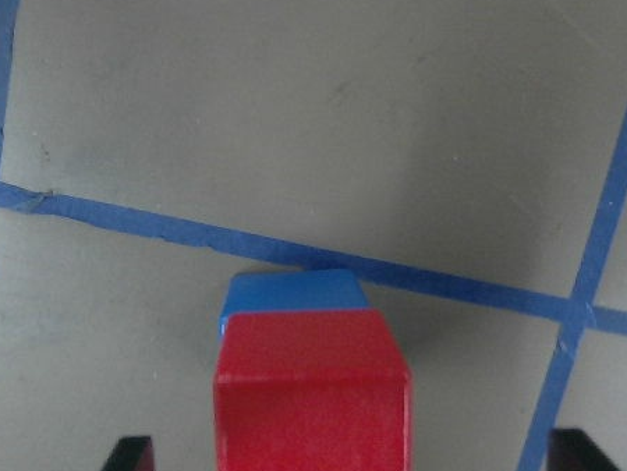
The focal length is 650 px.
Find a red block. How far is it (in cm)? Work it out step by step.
Location: (312, 383)
Endpoints: (217, 431), (409, 424)
Apparent size = sqrt((409 - 217)**2 + (431 - 424)**2) = 192 px
Real size ~ 4.7 cm
Depth = focal length * real size / apparent size = 650 * 4.7 / 192 = 15.9 cm
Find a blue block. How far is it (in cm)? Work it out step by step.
Location: (330, 289)
Endpoints: (225, 306), (355, 281)
Apparent size = sqrt((355 - 225)**2 + (306 - 281)**2) = 132 px
Real size ~ 4.8 cm
Depth = focal length * real size / apparent size = 650 * 4.8 / 132 = 23.6 cm
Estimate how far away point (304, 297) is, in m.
0.221
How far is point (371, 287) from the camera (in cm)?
25.5
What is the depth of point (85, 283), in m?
0.252
